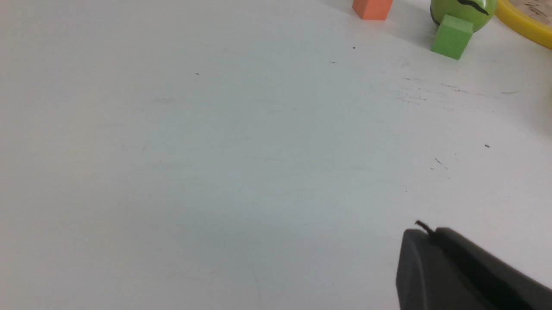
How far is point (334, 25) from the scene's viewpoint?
481mm

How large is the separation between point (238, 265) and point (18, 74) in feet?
0.82

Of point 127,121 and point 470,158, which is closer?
point 127,121

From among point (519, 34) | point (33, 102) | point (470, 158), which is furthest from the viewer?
point (519, 34)

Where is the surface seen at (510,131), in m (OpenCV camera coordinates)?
(0.225, -0.028, 0.379)

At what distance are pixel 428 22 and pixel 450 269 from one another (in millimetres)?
523

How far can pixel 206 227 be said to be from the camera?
0.25 meters

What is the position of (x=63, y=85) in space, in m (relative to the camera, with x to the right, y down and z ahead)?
(-0.176, -0.061, 0.321)

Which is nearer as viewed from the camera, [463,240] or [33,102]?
[463,240]

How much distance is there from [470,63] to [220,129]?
1.077 feet

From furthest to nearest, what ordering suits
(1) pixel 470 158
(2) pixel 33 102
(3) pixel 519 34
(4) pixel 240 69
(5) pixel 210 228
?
(3) pixel 519 34 > (4) pixel 240 69 > (1) pixel 470 158 > (2) pixel 33 102 > (5) pixel 210 228

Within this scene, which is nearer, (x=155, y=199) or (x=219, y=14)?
(x=155, y=199)

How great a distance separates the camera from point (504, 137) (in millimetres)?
369

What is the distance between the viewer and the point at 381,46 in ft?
1.52

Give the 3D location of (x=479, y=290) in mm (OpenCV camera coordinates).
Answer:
(43, 28, 84)

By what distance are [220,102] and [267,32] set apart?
0.480ft

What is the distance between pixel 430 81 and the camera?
42.3cm

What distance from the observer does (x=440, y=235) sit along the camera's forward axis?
0.11 metres

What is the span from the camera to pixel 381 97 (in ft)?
1.26

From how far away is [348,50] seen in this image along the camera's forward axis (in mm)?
442

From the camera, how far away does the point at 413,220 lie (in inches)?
10.91

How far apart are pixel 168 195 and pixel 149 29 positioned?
0.738 ft

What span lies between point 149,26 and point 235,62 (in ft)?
0.34
